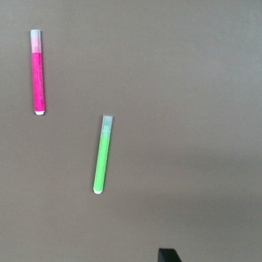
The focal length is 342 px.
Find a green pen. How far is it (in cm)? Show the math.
Position in the image: (102, 154)
Edge pixels: (97, 194), (108, 115)
Span in the image = sqrt((108 - 97)^2 + (194 - 115)^2) = 80 px
Actual span ≈ 13.5 cm
Depth = focal length * actual span / span in the image = 342 * 13.5 / 80 = 57.7 cm
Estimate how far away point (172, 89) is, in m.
0.550
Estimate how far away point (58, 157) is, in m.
0.571
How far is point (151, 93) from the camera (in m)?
0.551
